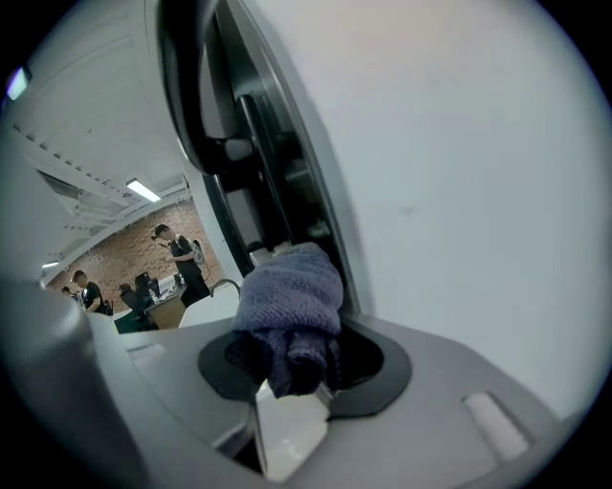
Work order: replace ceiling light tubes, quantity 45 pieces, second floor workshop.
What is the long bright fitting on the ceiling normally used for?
It is used to light up the room.
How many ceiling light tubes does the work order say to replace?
45 pieces
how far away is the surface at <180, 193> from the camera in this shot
About 2687 mm.
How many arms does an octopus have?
Eight arms
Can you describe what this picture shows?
A wide-angle wrist-camera view shows a gripper by a bundled blue-grey cloth next to a white surface, with people in a room with a brick wall in the background.
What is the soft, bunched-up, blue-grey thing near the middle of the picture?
It is a piece of cloth, perhaps a towel.
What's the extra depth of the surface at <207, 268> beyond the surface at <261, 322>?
About 1867 mm.
